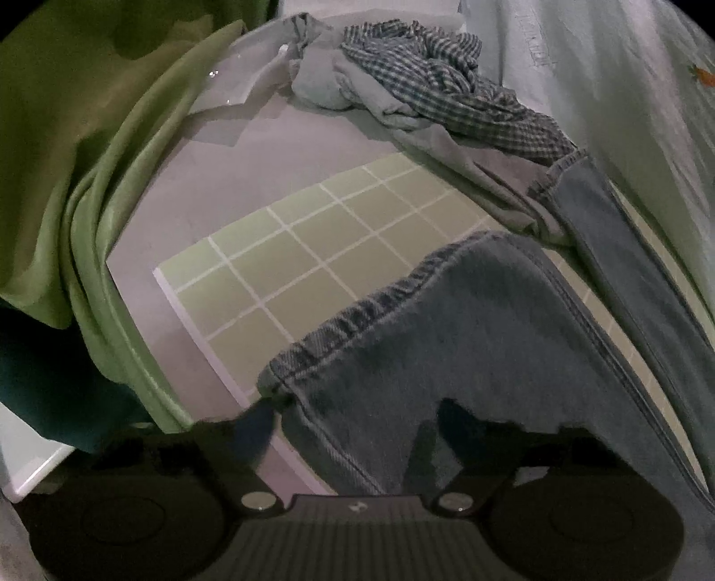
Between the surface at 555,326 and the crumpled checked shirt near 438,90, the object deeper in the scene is the crumpled checked shirt near 438,90.
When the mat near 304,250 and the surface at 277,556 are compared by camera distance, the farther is the mat near 304,250.
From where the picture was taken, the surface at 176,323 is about 7 inches away.
